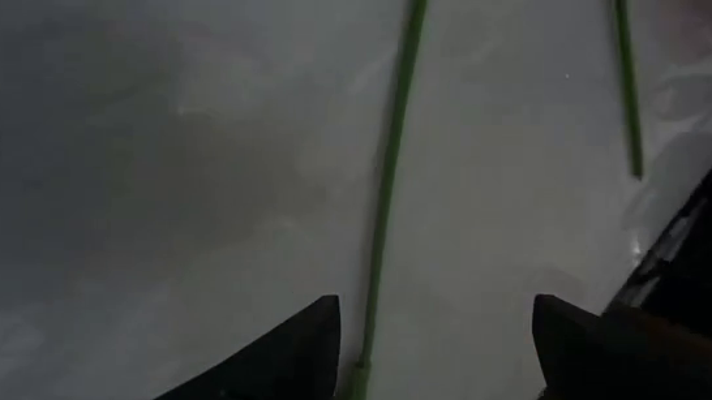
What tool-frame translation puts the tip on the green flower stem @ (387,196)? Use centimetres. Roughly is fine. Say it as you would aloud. Left: two centimetres, up: one centimetre, forward: six centimetres.
